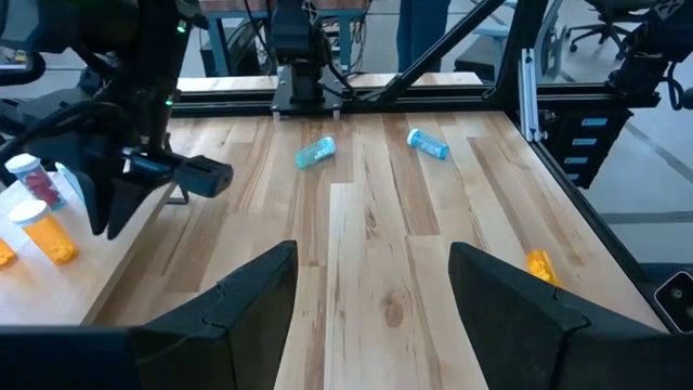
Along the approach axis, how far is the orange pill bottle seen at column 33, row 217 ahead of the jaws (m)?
0.181 metres
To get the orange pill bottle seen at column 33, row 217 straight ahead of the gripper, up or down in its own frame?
down
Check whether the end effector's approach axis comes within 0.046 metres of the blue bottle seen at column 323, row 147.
no
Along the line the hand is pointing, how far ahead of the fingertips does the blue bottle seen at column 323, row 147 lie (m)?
0.418 metres
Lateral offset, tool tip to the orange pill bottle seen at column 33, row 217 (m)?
0.286 metres to the left
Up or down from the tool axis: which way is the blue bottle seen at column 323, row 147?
down
